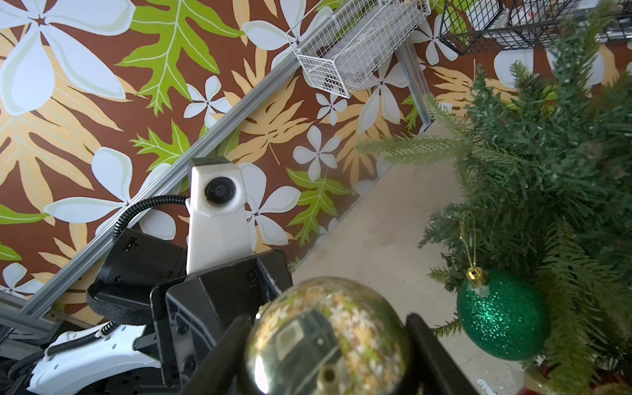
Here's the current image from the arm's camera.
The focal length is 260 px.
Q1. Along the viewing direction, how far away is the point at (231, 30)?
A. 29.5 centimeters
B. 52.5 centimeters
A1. B

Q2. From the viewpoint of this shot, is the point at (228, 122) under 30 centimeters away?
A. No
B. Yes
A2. A

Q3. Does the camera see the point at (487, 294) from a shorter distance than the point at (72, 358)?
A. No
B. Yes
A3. B

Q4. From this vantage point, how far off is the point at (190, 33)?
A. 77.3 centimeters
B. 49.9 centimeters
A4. B

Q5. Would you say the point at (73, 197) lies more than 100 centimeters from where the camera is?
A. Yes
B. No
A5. B

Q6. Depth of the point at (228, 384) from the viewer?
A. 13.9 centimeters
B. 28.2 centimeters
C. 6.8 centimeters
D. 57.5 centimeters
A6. C

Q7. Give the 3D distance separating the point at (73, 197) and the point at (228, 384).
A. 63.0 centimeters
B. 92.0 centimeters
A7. A

